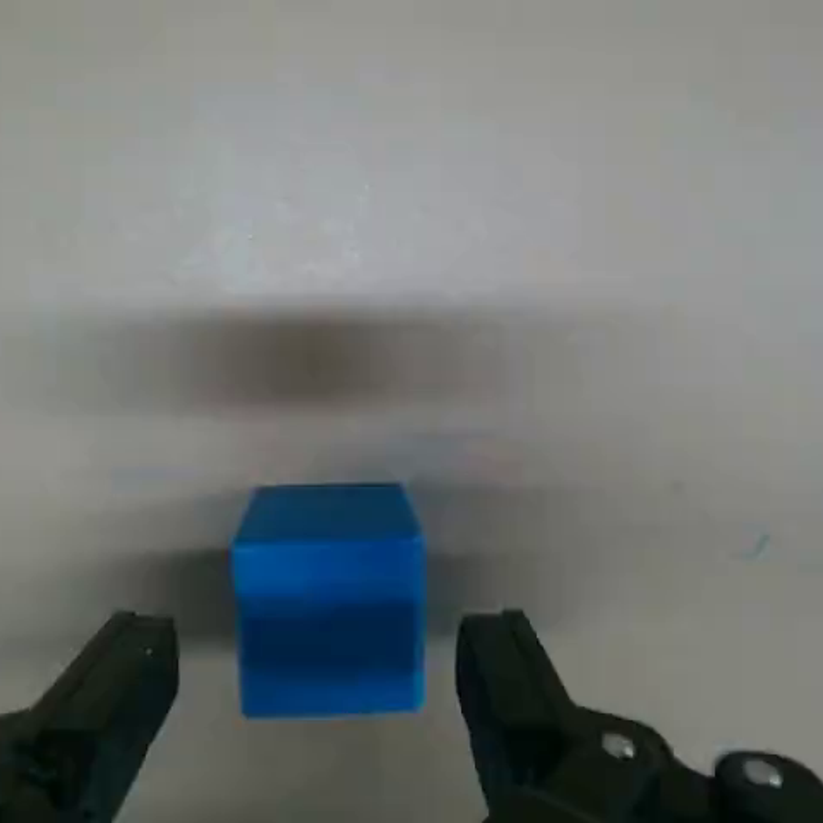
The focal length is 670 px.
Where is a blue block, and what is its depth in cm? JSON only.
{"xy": [330, 594], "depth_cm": 16.5}
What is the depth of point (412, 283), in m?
0.200
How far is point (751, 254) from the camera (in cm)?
20.4
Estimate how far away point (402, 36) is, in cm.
18.7
